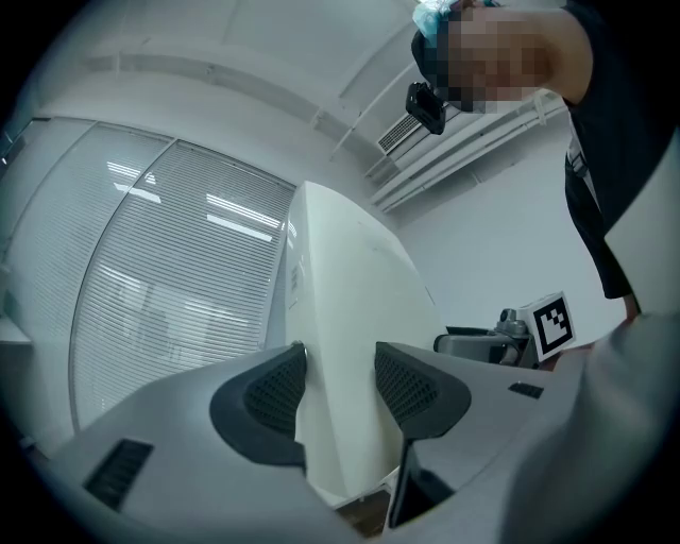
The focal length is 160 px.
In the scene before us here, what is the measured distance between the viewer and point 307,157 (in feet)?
4.620

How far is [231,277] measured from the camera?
2.626ft

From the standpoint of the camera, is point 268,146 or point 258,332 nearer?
point 258,332

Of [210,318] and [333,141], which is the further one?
[333,141]

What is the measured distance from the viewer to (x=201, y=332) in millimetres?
631

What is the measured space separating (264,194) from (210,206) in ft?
1.264

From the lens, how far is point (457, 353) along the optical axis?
137mm

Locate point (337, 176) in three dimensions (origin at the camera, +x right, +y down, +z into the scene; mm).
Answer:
(-47, -995, 1588)

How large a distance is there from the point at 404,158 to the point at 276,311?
5.924 ft

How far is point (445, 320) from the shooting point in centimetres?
122.2

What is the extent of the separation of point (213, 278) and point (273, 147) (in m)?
1.258

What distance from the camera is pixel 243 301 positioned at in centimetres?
80.9

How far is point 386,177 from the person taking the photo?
1.960m

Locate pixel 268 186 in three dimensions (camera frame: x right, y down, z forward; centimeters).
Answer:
(-56.6, -63.9, 109.5)

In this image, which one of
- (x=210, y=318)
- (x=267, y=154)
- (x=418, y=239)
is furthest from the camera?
(x=418, y=239)

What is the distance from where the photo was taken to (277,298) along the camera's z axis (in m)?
0.934

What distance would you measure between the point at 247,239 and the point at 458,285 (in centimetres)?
168.4

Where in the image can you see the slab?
(350, 309)
